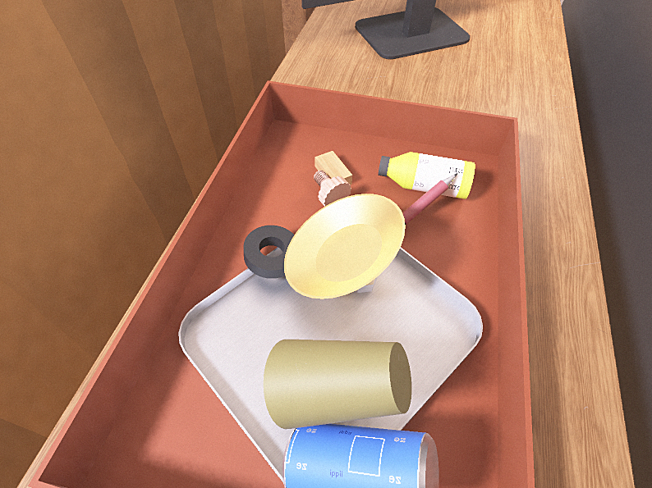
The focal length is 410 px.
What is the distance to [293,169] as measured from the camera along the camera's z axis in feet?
2.164

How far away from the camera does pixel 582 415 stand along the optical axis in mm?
441

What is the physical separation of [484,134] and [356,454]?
52.5 centimetres

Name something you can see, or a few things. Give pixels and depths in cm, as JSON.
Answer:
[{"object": "bottle", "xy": [429, 172], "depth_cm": 59.0}, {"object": "bolt", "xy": [331, 188], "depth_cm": 57.4}, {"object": "cup", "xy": [335, 381], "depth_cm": 32.6}, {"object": "block", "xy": [332, 166], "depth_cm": 63.4}]

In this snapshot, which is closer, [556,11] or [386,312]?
[386,312]

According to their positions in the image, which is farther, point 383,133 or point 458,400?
point 383,133

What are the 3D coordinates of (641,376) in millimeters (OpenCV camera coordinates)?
(456, 192, 594)

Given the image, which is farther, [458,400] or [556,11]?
[556,11]

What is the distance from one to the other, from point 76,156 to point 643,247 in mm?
1021

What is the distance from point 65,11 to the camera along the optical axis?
0.713 meters

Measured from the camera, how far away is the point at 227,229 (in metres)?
0.586

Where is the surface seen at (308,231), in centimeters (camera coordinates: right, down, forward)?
(-2.3, -1.6, 53.2)

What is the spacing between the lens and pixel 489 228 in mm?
589

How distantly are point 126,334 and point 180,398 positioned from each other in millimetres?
92

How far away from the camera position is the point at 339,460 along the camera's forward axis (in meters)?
0.334

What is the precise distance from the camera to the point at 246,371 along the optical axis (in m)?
0.461

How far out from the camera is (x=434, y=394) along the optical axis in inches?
17.72

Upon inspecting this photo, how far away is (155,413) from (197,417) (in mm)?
45
